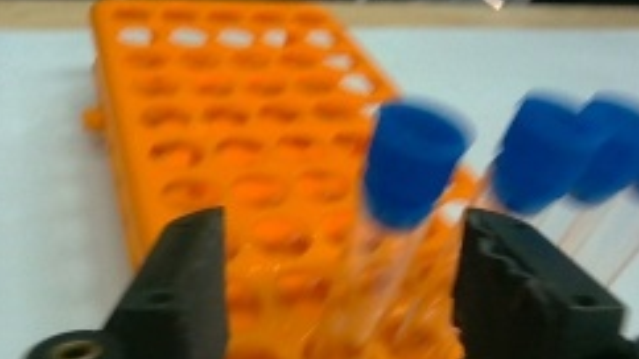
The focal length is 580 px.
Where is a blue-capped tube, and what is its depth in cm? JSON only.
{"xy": [423, 135], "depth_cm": 8.8}
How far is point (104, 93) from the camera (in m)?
0.228
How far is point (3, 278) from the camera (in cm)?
20.5
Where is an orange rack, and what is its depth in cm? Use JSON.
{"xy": [241, 85], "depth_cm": 23.7}
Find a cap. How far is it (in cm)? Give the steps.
Position in the image: (547, 146)
Endpoints: (506, 138), (573, 180)
Span in the image = sqrt((573 - 506)**2 + (180 - 138)**2) = 79 px
Actual span ~ 1.4 cm
Depth = focal length * actual span / span in the image = 580 * 1.4 / 79 = 10.3 cm
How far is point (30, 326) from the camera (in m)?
0.193
